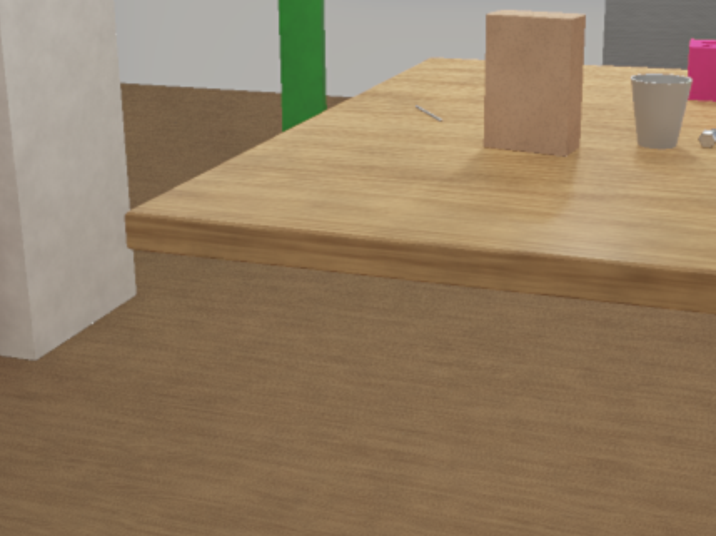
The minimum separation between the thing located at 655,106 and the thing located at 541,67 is 5 cm.
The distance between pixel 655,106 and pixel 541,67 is 12 cm.
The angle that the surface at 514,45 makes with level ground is 90 deg.
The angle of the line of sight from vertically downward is 69 deg.
